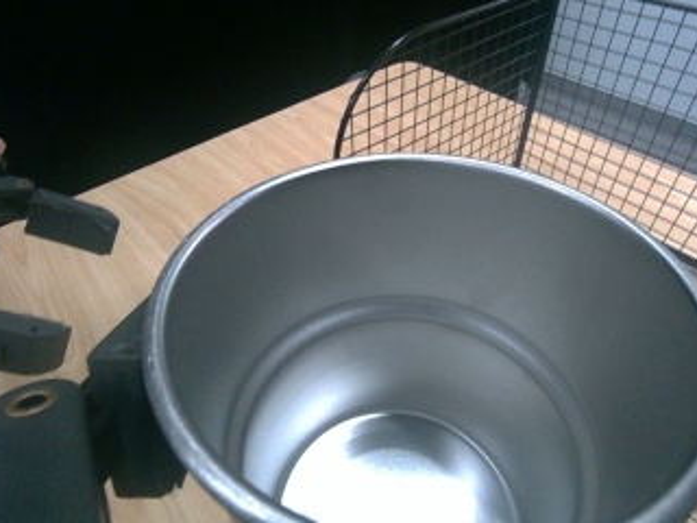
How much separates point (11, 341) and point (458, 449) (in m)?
0.162

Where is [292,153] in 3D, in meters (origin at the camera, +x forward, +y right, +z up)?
(0.481, -0.056, 0.109)

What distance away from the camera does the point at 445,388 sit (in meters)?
0.109

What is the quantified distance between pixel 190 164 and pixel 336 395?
0.421 metres

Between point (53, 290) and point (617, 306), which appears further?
point (53, 290)

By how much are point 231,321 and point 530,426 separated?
0.207 feet

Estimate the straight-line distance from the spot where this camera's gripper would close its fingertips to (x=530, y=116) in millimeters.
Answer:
335

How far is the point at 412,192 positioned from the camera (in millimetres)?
94

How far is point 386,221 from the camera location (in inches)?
3.79

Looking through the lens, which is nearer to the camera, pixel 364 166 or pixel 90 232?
pixel 364 166

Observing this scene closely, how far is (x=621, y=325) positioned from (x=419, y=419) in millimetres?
52

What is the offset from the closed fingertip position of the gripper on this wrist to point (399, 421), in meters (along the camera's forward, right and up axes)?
(0.000, -0.001, -0.032)

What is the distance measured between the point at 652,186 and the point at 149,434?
456mm

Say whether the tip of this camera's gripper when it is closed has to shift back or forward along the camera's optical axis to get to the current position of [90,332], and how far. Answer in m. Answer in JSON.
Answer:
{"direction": "forward", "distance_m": 0.221}

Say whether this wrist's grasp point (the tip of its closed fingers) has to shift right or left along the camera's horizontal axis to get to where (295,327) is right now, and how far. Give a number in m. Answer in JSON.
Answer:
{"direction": "left", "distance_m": 0.024}

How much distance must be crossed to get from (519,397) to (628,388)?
2.5 cm

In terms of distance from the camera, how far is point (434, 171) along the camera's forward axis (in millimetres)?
93

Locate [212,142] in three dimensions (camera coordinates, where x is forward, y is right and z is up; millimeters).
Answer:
(506, -144, 126)

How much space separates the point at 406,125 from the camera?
1.676ft

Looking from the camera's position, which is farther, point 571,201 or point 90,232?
point 90,232

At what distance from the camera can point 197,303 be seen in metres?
0.076

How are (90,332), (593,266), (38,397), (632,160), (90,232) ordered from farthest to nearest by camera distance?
(632,160) → (90,332) → (90,232) → (593,266) → (38,397)

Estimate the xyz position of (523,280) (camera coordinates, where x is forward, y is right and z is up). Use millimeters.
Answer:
(95, 36, -4)

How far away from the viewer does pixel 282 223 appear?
89 mm

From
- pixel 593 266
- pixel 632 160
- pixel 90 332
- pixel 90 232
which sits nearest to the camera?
pixel 593 266

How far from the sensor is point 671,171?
16.89 inches

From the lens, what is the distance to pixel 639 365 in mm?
75
